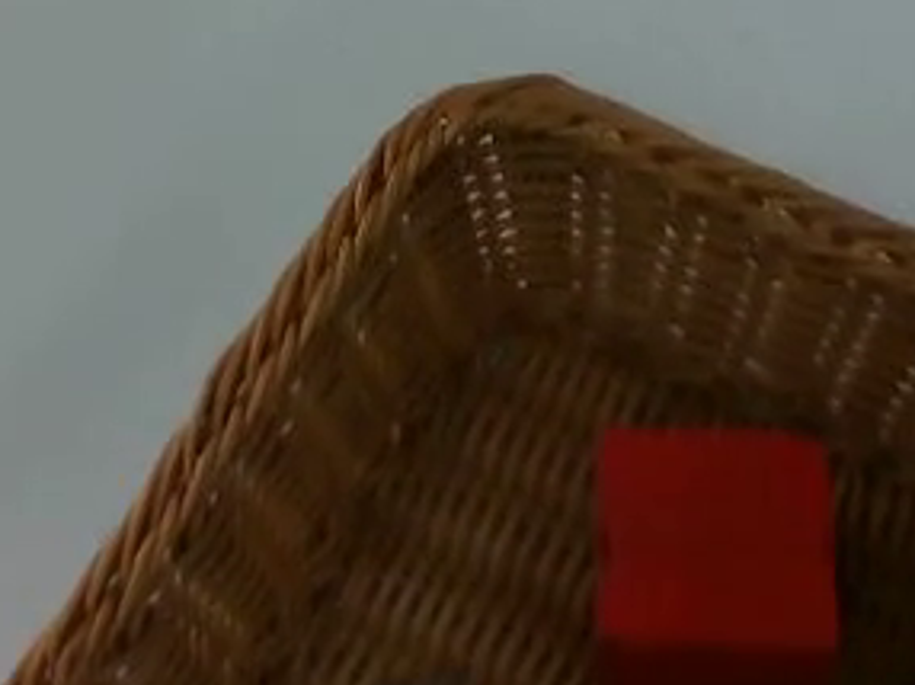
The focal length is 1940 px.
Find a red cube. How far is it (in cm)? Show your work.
Pixel: (715, 568)
Edge pixels: (596, 566), (836, 566)
Size in the image = 836 - 596 = 240 px
Physical size ≈ 4.9 cm
Depth = focal length · physical size / size in the image = 1940 · 4.9 / 240 = 39.6 cm
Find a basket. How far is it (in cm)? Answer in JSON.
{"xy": [263, 369], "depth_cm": 43.9}
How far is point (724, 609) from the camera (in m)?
0.41
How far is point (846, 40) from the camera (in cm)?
54.6
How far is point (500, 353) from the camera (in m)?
0.49
